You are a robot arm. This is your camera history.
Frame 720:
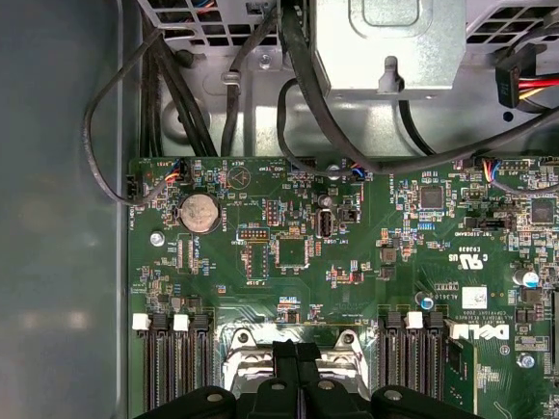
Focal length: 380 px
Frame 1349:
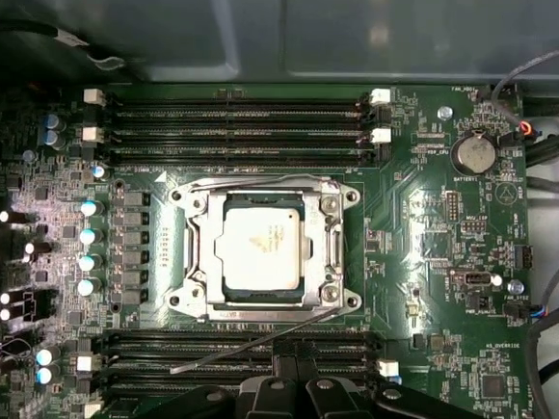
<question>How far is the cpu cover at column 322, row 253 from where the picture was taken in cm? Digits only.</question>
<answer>19.8</answer>
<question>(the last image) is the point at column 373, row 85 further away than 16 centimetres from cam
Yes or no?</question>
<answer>Yes.</answer>
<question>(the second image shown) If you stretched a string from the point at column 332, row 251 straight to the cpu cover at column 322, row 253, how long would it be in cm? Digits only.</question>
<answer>0.6</answer>
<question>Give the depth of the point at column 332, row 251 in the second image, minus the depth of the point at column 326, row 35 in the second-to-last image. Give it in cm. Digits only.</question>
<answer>7.7</answer>
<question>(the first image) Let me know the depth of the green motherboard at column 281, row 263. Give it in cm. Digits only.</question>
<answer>20.4</answer>
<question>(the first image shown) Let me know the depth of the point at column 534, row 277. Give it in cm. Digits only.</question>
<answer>19.3</answer>
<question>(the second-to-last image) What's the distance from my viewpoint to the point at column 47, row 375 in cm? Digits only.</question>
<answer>13.8</answer>
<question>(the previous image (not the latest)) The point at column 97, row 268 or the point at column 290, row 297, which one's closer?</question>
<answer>point at column 97, row 268</answer>
